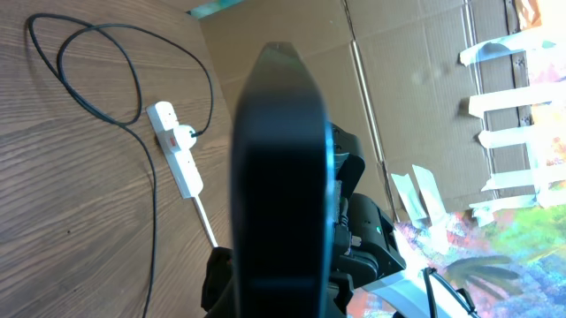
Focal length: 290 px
Q: I'd like the distance from the camera to the spot at pixel x=434, y=110. Answer in centimetres.
A: 84.7
Q: Distance of the spot at pixel x=491, y=208 from the lens? Answer in centimetres.
A: 89.2
Q: which is deeper the spot at pixel x=202, y=94 or the spot at pixel x=95, y=30
A: spot at pixel x=202, y=94
Q: Is the spot at pixel x=65, y=25 out past 33 cm from the camera?
A: Yes
